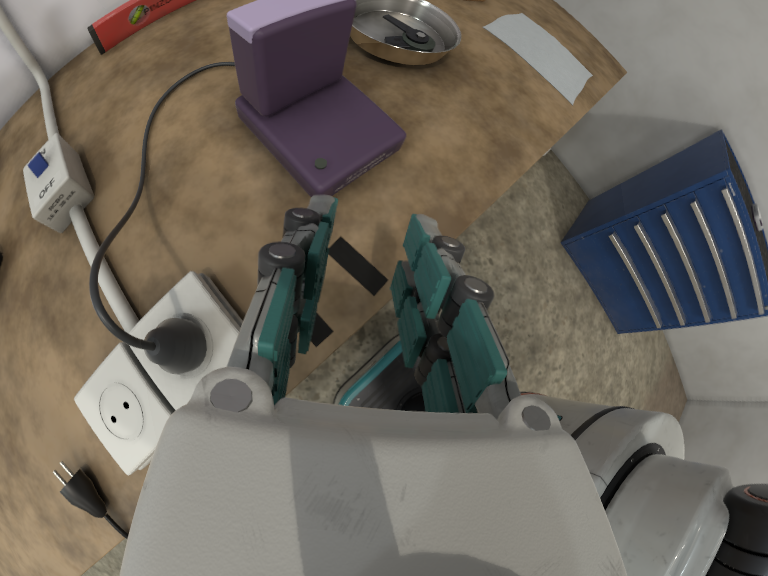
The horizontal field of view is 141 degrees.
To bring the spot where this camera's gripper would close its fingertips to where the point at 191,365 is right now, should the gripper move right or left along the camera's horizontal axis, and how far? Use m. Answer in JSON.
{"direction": "left", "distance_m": 0.110}

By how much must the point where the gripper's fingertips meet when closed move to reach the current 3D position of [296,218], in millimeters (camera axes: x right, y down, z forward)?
(-25, -16, -33)

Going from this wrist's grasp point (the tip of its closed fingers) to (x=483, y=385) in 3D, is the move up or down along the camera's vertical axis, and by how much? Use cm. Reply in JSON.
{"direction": "down", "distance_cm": 3.7}

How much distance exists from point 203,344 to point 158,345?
0.137 feet

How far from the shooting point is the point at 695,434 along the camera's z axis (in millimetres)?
1341

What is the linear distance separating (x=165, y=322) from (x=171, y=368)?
28 mm

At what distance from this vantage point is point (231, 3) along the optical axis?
0.277 m

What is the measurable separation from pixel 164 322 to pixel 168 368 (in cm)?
2.8

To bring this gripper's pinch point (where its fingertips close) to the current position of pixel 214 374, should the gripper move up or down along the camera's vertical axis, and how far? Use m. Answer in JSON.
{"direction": "down", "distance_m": 0.027}

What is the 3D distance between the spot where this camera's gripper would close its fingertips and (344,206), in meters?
0.133

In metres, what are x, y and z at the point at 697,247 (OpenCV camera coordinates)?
(1.245, -0.161, 0.782)

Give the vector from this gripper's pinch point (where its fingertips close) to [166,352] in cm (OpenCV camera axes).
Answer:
(-11.0, 4.6, -0.9)

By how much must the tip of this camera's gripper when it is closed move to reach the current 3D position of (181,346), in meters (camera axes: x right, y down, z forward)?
(-0.109, 0.045, 0.004)

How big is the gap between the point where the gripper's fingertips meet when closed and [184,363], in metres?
0.125

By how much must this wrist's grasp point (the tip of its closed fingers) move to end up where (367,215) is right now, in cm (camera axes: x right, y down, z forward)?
(-0.6, -5.2, 11.9)

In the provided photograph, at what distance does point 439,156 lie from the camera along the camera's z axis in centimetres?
29.7

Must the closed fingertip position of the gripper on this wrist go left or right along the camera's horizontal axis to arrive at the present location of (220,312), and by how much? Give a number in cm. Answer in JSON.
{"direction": "left", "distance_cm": 10.1}

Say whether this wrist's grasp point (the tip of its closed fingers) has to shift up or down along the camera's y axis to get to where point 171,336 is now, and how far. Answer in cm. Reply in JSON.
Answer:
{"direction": "down", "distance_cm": 3.8}

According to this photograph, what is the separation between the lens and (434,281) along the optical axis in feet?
0.362

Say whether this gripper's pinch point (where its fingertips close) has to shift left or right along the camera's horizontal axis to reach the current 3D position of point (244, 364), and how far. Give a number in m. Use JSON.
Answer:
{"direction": "left", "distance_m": 0.021}
